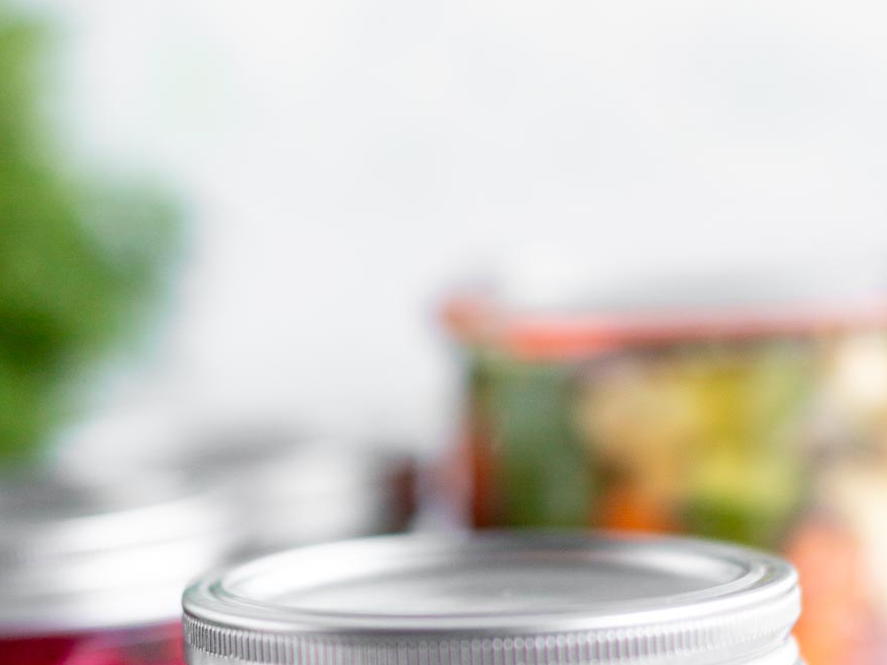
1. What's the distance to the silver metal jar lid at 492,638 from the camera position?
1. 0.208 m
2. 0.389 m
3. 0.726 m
2
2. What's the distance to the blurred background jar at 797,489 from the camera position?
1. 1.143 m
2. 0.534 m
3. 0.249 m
2
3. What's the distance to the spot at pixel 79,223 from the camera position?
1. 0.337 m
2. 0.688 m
2
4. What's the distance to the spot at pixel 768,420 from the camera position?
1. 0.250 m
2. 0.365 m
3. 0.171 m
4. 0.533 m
4
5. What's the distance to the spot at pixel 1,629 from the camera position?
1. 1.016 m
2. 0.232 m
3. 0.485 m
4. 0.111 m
3
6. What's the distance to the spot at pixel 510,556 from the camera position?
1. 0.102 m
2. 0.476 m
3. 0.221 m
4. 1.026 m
2
